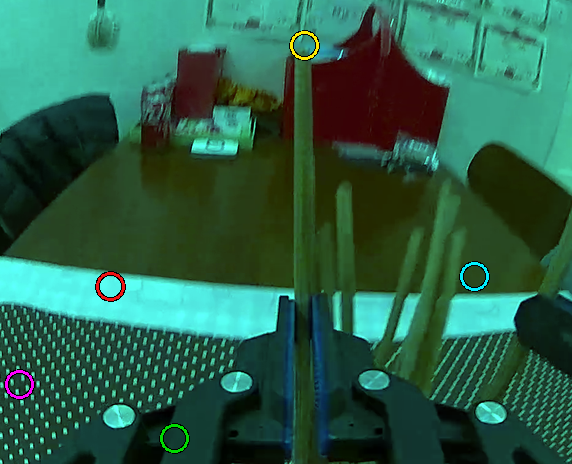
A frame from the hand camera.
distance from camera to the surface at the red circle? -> Approximately 15.5 inches.
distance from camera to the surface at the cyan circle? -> 19.4 inches.
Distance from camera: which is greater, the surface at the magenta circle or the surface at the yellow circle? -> My answer is the surface at the yellow circle.
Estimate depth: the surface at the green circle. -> That's 2.5 inches.
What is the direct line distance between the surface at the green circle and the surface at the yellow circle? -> I get 41.3 inches.
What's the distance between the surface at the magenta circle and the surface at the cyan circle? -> Just about 22.3 inches.
